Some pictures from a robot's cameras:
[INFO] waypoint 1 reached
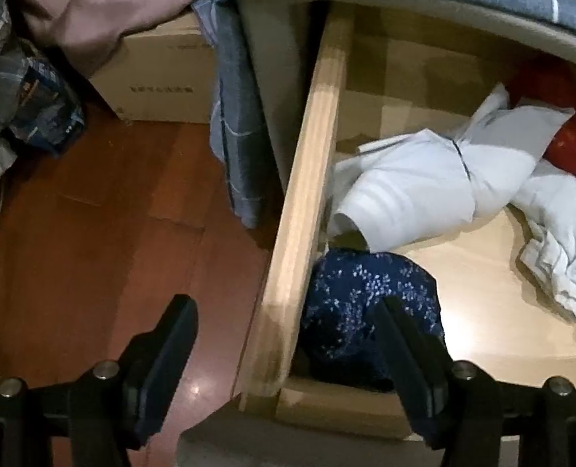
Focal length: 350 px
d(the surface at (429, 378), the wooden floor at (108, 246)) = 651mm
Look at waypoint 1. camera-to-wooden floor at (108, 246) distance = 605mm
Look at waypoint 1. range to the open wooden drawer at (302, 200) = 158mm
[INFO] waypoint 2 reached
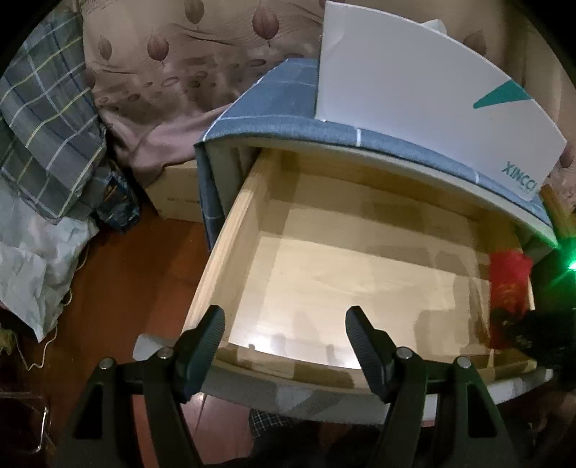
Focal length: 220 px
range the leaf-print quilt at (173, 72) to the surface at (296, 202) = 513mm
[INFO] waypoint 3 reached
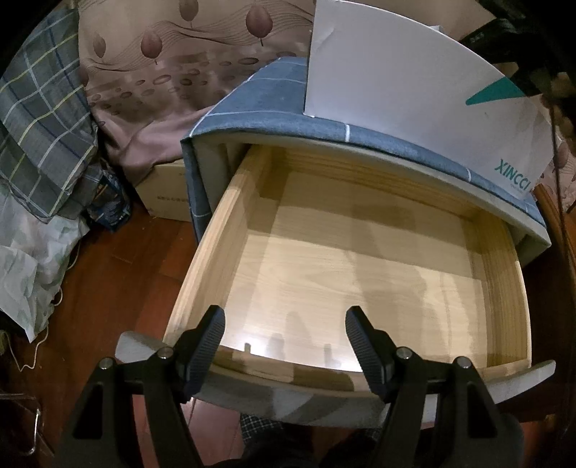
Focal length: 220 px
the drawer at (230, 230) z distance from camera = 219mm
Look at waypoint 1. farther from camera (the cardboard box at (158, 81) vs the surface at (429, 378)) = The cardboard box at (158, 81)
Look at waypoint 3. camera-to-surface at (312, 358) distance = 213mm
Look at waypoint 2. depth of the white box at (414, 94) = 130mm
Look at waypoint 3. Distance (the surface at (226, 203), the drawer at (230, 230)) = 28mm
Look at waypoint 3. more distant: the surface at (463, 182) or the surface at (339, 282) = The surface at (339, 282)
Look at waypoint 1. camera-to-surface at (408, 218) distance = 181mm
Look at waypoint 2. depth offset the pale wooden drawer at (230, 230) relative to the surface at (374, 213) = -114mm
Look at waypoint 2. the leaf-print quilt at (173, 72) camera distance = 395mm
